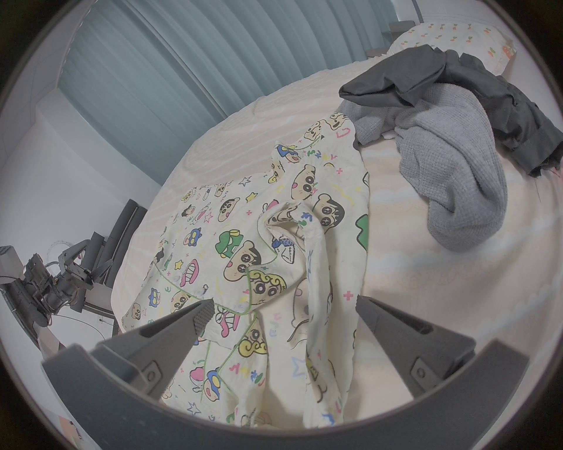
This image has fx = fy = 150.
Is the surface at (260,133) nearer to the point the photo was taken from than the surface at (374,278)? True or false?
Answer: false
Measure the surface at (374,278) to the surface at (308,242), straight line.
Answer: 2.6 inches
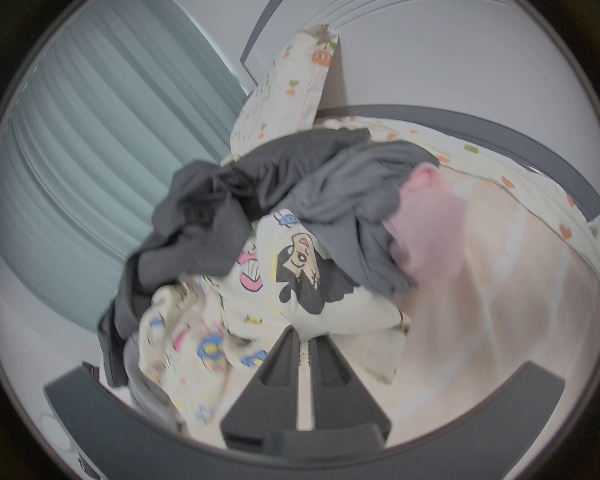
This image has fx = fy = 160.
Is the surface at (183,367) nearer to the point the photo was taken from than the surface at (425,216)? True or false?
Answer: false
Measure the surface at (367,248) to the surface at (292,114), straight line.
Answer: 14.4 inches
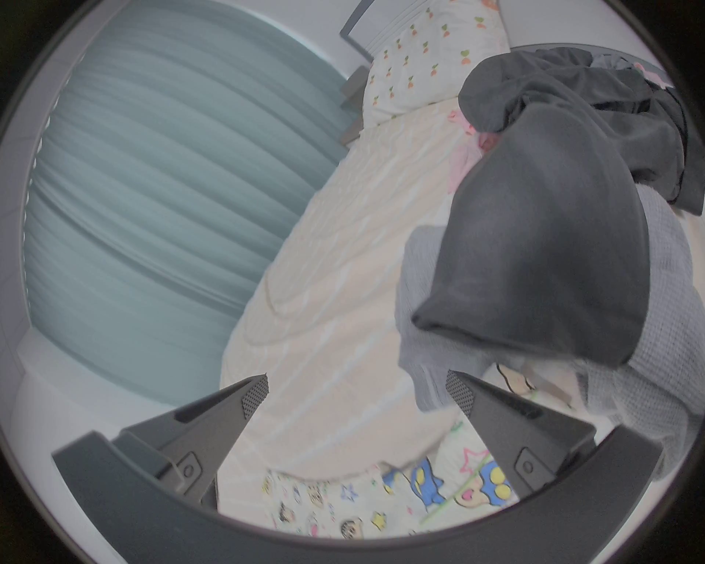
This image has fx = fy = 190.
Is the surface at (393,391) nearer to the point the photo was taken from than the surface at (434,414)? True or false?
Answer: false
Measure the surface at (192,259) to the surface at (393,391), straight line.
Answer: 54.5 inches
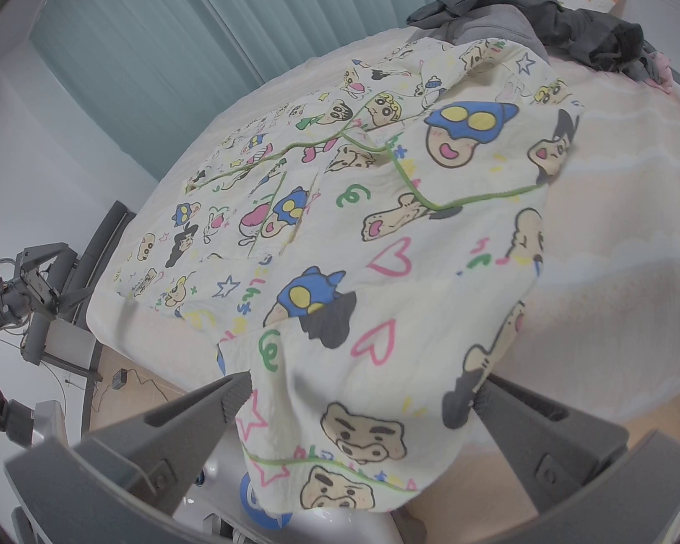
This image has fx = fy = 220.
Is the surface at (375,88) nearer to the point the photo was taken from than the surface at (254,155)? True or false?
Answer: true
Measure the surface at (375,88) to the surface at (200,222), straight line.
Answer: 11.7 inches
